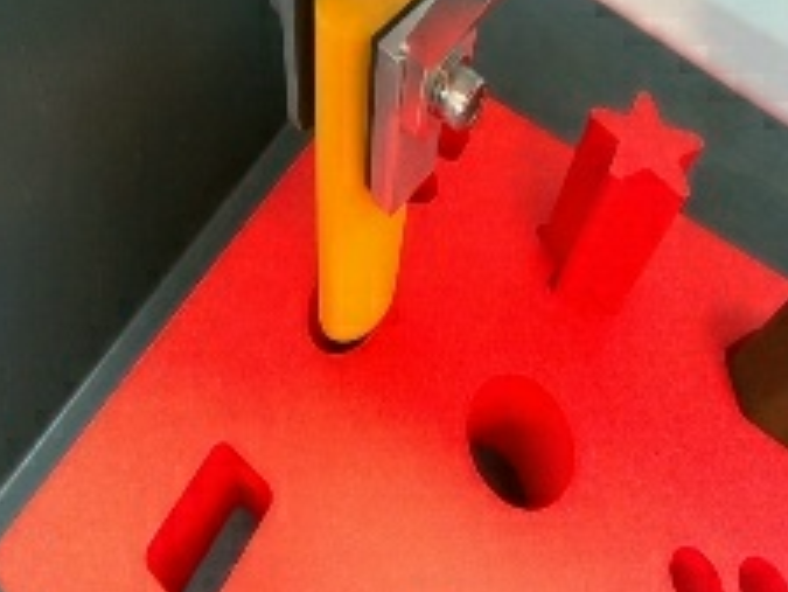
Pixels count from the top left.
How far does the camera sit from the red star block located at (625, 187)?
170 mm
